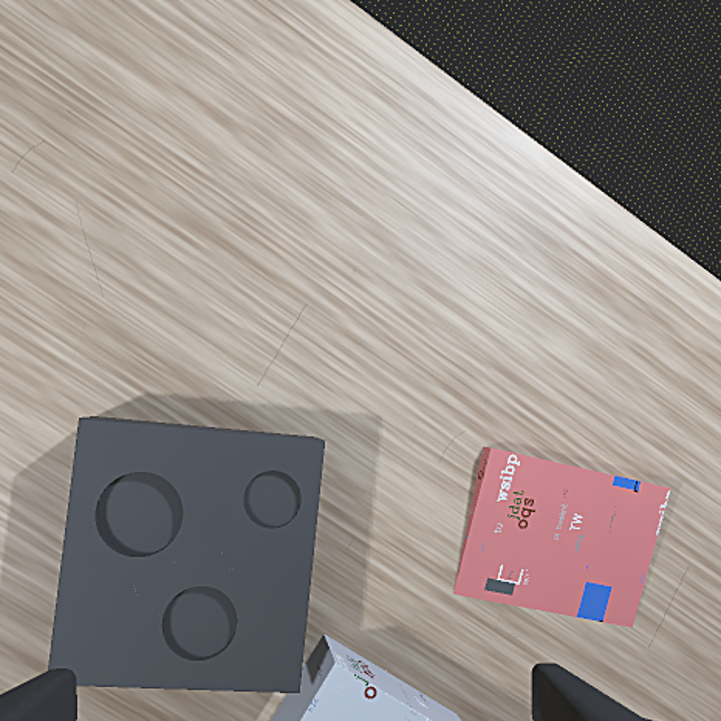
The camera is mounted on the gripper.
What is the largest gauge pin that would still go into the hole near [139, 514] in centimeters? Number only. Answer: 4
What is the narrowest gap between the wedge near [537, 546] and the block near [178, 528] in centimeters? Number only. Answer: 9
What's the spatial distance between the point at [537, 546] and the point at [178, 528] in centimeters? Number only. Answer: 22
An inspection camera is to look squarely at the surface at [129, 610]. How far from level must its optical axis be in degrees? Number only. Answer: 90
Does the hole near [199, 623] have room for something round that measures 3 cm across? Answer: Yes
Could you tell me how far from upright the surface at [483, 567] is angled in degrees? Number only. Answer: 82
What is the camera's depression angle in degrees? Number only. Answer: 79
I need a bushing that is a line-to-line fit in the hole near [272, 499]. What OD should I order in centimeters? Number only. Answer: 3
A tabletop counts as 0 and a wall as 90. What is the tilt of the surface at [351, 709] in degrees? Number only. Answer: 0
